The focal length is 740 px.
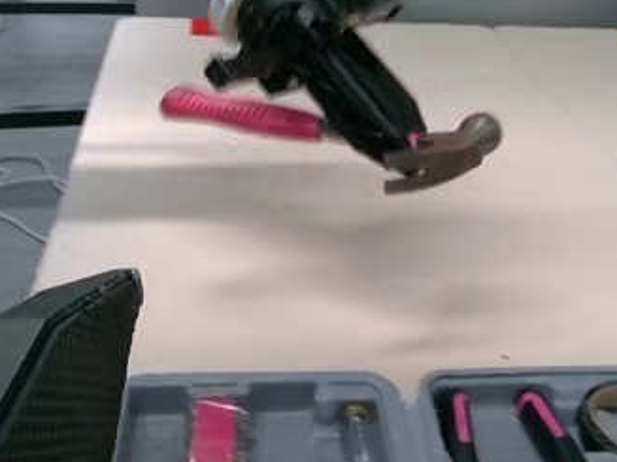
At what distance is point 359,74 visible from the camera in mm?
316

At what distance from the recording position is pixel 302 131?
0.355 meters

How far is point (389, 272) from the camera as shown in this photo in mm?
405

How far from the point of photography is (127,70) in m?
0.624

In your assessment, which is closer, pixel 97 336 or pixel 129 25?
pixel 97 336

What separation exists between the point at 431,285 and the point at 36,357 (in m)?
0.336

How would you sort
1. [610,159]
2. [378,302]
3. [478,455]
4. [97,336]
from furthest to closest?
[610,159] > [378,302] > [478,455] > [97,336]

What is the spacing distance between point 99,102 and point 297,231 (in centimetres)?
23.4

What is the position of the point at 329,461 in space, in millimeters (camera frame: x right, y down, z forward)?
(8, 90, 288)

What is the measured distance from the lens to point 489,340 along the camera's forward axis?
36.3 cm

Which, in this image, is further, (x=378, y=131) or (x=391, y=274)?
(x=391, y=274)

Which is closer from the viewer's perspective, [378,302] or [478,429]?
[478,429]

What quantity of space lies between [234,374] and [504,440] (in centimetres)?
11.5

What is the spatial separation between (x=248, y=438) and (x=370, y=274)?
0.136m

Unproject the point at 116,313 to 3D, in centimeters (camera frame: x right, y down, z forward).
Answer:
(-2.4, 1.0, 9.4)

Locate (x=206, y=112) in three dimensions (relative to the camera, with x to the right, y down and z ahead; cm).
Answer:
(-5.1, -6.0, 37.2)

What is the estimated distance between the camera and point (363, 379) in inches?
12.14

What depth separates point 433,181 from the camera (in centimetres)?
32.3

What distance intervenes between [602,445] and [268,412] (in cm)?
13.7

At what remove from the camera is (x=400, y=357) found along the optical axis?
0.351 metres

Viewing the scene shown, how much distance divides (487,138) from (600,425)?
0.129 meters

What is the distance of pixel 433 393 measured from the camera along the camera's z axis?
30.8 centimetres

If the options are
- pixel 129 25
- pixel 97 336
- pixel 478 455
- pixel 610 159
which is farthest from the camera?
pixel 129 25
